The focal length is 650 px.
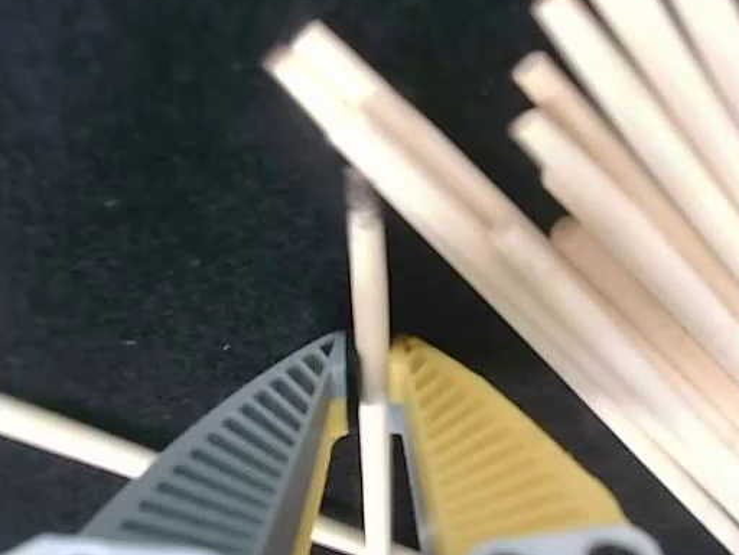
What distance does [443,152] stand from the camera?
9.9 centimetres

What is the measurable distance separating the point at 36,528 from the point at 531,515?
16.8 cm

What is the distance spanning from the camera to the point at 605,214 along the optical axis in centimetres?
10.2

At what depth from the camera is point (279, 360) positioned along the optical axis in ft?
0.448

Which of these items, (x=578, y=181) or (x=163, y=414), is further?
(x=163, y=414)

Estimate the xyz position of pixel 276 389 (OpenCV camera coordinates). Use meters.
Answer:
(-0.016, 0.019, 0.112)

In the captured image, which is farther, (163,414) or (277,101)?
(163,414)

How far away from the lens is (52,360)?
143 millimetres

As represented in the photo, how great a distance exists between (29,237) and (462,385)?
0.266ft

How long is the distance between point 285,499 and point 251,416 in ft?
0.056

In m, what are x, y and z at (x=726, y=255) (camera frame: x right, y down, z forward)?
(0.058, -0.004, 0.105)

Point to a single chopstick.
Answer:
(365, 272)

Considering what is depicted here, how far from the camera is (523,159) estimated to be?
0.325ft

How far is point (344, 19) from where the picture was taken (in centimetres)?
8.7

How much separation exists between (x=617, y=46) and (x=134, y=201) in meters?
0.079

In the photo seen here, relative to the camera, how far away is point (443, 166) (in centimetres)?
10.1

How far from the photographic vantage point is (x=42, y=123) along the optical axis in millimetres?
103
